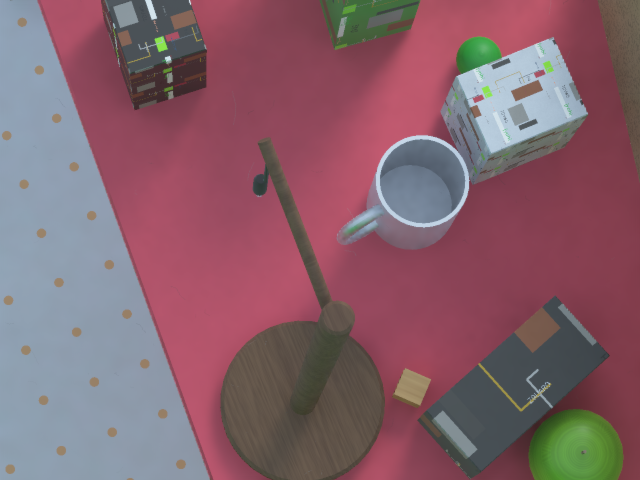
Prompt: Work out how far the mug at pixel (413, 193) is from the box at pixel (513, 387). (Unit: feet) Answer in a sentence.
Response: I get 0.6 feet.

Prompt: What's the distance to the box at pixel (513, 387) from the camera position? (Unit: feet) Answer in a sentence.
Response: It's 5.9 feet away.

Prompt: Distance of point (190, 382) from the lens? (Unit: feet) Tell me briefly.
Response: 6.1 feet, roughly.

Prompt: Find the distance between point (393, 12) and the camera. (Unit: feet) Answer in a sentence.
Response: That's 6.0 feet.

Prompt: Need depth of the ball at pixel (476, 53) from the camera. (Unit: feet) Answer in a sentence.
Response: It's about 6.1 feet away.

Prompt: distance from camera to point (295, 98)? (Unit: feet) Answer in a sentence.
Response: Point (295, 98) sits about 6.2 feet away.

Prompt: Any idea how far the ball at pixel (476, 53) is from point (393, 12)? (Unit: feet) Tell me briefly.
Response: Somewhere around 0.3 feet.

